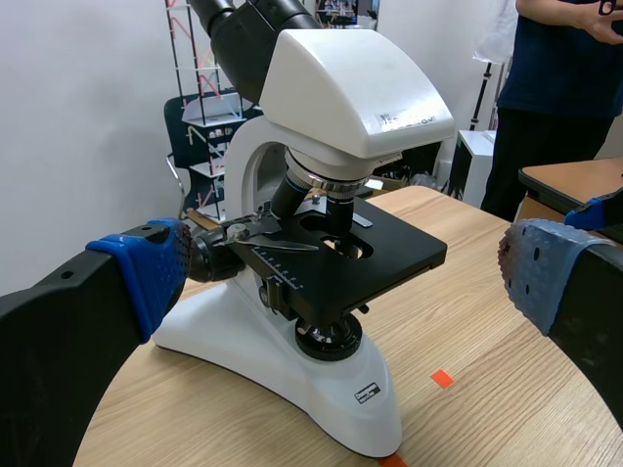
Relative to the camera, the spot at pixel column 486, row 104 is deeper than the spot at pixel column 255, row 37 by 220 centimetres.
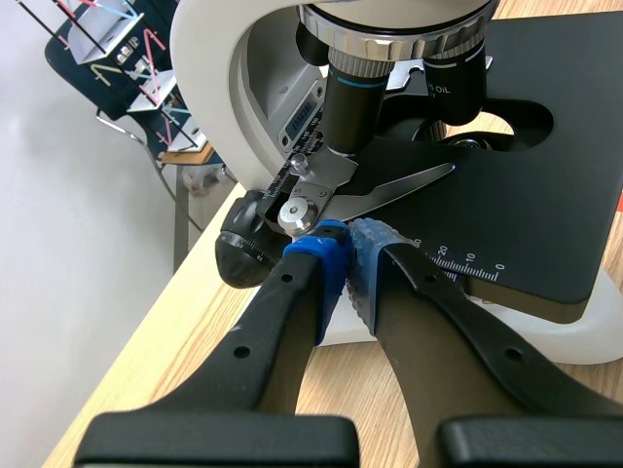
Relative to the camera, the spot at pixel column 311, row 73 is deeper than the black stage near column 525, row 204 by 9 centimetres.
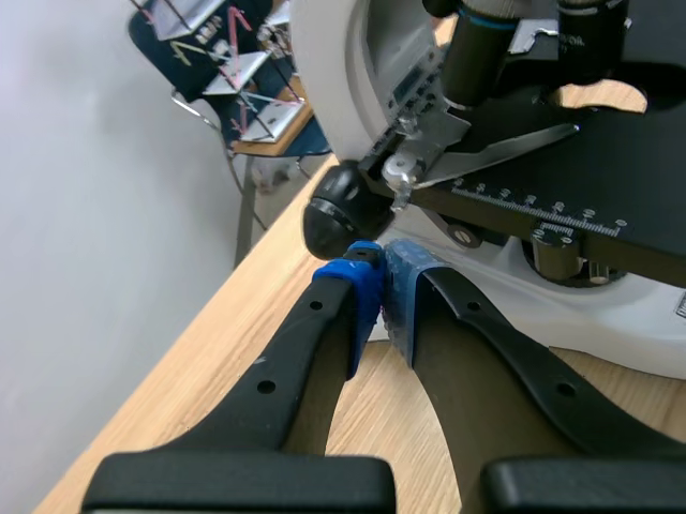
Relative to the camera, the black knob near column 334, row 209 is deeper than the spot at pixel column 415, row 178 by 8 centimetres.
